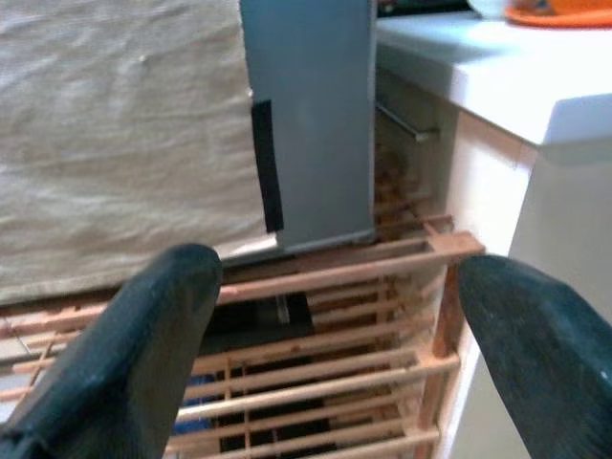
What's the camera depth reading for pixel (249, 219) in cm? Return JSON.

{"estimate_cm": 33.5}

Please give distance of pixel (95, 123) from pixel (249, 219). [cm] Return JSON.

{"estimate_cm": 13.4}

How far off is pixel (95, 123) from whoever took this picture in cm? Return JSON.

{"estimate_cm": 27.4}

